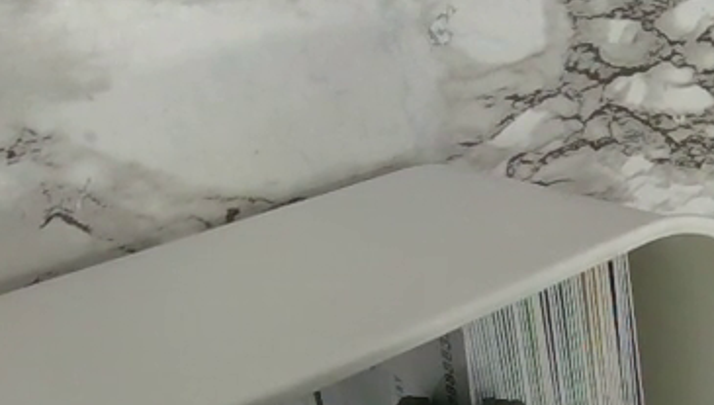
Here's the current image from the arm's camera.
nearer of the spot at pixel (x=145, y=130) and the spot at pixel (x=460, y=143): spot at pixel (x=145, y=130)
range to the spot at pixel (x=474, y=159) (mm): 203
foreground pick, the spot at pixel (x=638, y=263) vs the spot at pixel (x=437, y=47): spot at pixel (x=638, y=263)
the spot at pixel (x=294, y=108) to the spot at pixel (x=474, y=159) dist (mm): 47
